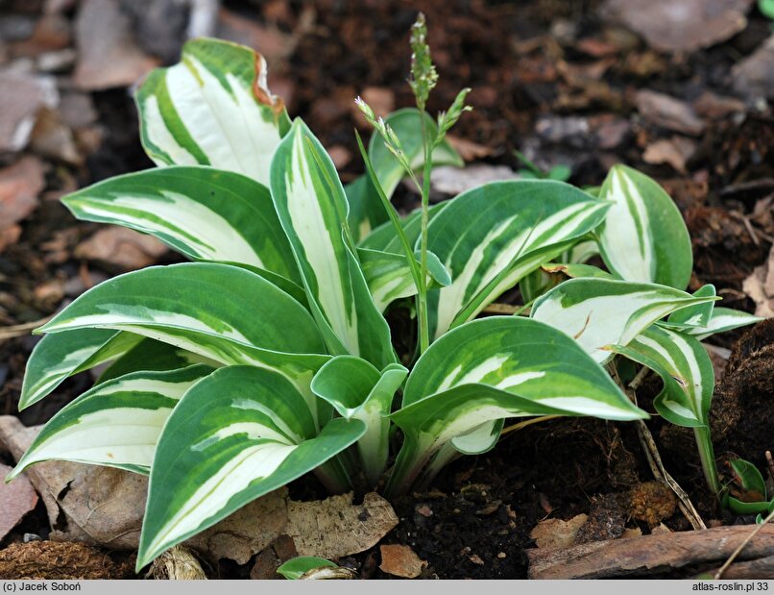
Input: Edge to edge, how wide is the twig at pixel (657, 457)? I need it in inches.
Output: 0.2 inches.
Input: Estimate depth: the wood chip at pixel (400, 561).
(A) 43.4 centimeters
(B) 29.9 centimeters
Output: A
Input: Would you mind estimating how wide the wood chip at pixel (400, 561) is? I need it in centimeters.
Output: 1.1 centimeters.
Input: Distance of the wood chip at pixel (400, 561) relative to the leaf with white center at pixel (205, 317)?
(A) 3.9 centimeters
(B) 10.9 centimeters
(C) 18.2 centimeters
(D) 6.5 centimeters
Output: B
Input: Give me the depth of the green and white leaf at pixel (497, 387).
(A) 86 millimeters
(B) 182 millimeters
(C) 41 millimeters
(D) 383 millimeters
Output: D
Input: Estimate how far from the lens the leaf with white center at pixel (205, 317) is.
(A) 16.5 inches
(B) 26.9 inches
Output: A
